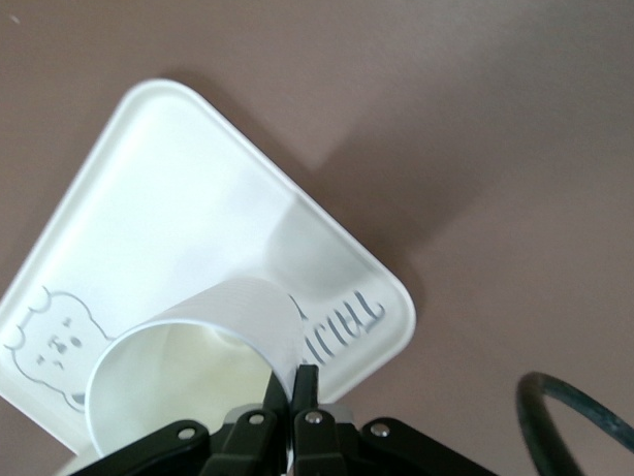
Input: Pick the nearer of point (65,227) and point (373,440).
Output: Point (373,440)
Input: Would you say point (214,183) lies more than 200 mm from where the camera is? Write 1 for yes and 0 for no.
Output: 1
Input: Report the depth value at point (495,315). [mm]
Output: 243 mm
